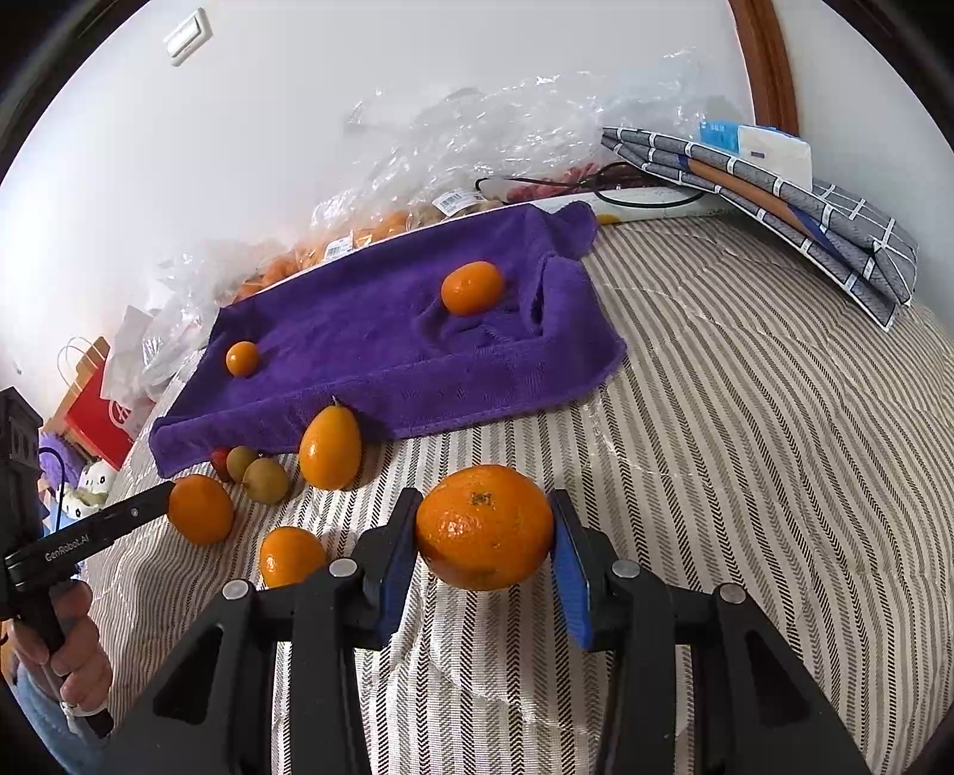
Starting from the centre of the picture, which direction leads toward the smaller orange @ (x=243, y=356), left or right? left
A lid slides in horizontally and hides the smaller orange @ (x=243, y=356) only after hiding the large orange @ (x=485, y=523). From which side of the image does it enter: right or left? right
If a function returns true when its first argument is nearer the camera, does `check(the smaller orange @ (x=243, y=356), the large orange @ (x=485, y=523))` return true? no
If the image is given a quarter turn clockwise, would the large orange @ (x=485, y=523) end up below or above the yellow fruit @ (x=329, y=456)? below
If you crop this photo from the bottom edge upward, is the large orange @ (x=485, y=523) the last of the two to be cut away, compared with the smaller orange @ (x=243, y=356)? no
